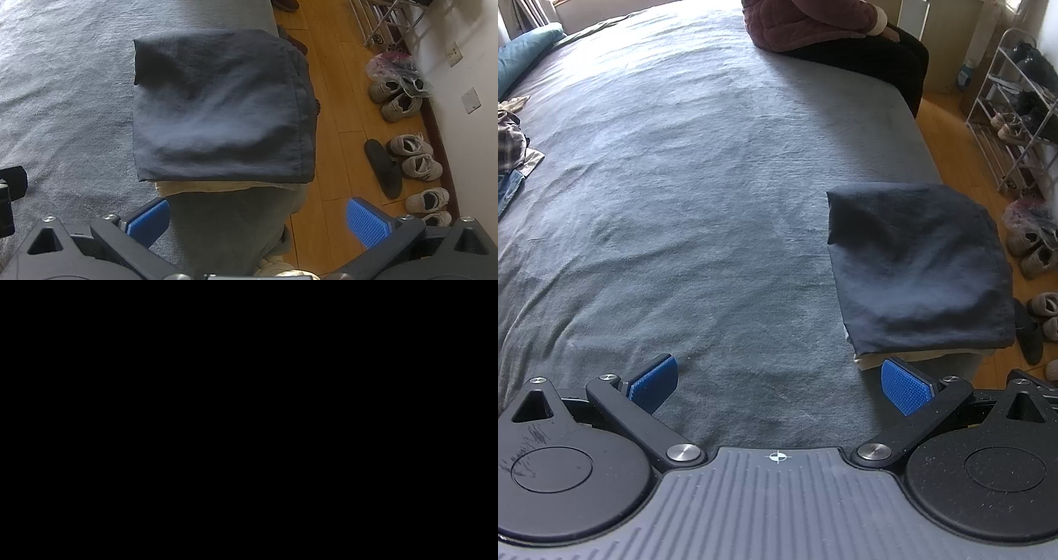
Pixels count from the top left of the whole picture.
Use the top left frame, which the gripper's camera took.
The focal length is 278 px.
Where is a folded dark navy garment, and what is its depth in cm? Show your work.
Location: (221, 105)
Edges: (133, 113), (318, 111)
Span in pixels = sqrt((318 - 133)^2 + (113 - 111)^2) = 185 px
Real span ≈ 25.7 cm
Depth = focal length * real span / span in pixels = 278 * 25.7 / 185 = 38.6 cm
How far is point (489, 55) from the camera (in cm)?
76.1
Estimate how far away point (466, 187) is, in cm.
92.6
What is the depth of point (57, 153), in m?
0.364
